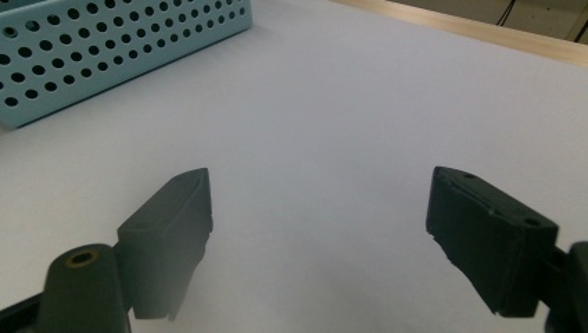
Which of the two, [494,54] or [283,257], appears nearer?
[283,257]

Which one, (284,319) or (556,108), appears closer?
(284,319)

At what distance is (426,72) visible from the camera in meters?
0.274

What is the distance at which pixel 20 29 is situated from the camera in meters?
0.218

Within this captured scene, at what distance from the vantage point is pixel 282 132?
0.232m

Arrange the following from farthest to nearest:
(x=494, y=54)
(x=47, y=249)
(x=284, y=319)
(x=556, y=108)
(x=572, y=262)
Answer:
1. (x=494, y=54)
2. (x=556, y=108)
3. (x=47, y=249)
4. (x=284, y=319)
5. (x=572, y=262)

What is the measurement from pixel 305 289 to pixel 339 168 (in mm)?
84

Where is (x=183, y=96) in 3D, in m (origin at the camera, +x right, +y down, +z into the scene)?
(-0.100, -0.065, 0.275)

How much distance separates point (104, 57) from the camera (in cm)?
26.6

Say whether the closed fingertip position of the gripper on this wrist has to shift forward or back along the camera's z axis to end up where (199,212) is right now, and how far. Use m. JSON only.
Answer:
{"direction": "back", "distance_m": 0.026}

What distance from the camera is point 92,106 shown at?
273 mm

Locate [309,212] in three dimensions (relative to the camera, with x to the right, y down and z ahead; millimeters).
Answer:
(10, 27, 180)

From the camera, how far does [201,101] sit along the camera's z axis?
267mm

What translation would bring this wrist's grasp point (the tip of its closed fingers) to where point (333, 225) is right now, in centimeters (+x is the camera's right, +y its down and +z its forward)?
(1.4, 2.5, 6.1)

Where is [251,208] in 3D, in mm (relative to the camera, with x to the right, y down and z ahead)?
(-25, 26, 185)

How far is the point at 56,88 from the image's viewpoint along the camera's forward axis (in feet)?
0.842

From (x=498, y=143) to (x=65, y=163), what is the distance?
31.4 cm

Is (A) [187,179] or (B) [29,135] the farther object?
(B) [29,135]

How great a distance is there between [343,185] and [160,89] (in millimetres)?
202

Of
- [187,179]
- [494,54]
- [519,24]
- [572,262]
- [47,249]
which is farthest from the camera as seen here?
[519,24]

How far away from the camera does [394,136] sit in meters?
0.220

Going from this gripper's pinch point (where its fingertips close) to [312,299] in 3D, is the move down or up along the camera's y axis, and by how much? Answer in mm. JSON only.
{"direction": "down", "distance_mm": 56}

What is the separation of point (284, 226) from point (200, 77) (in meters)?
0.194

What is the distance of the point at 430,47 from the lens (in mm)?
304

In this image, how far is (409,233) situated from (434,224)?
3.03 inches

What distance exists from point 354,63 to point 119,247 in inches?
10.88

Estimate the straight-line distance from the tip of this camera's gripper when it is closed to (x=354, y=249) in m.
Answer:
0.067
